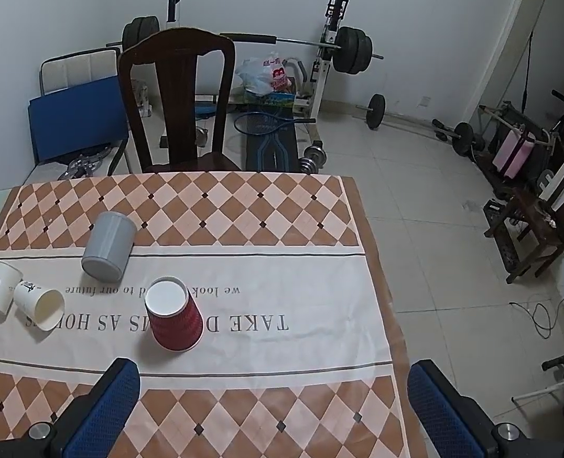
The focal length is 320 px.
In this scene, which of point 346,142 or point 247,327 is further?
point 346,142

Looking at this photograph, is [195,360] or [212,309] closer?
[195,360]

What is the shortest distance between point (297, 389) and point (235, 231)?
0.312 meters

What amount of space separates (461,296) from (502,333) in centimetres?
32.5

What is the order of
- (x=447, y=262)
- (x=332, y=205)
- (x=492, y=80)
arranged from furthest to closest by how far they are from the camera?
(x=492, y=80), (x=447, y=262), (x=332, y=205)

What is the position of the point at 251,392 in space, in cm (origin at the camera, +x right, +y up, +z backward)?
(-4.3, -23.3, -41.8)

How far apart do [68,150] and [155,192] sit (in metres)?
0.836

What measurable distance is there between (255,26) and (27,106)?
1.501 metres

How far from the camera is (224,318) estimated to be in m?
0.491

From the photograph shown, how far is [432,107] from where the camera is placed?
8.104ft

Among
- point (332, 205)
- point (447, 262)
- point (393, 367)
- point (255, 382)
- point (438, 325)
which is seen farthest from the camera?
point (447, 262)

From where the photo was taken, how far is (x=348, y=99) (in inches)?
95.14

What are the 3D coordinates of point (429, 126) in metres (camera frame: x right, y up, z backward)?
(1.307, 0.947, -2.578)

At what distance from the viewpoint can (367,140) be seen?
89.75 inches

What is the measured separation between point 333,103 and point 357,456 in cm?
247.6

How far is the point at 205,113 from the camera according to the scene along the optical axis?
213.2 cm

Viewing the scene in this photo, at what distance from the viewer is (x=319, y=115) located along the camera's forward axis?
242.0 cm

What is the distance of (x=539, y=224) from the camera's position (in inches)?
53.85

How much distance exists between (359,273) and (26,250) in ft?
2.222

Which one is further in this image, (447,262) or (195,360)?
(447,262)

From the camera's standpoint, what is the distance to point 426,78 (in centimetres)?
225.0

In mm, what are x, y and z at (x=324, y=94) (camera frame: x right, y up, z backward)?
(333, 1069, -2372)

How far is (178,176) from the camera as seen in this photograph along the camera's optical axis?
691 mm
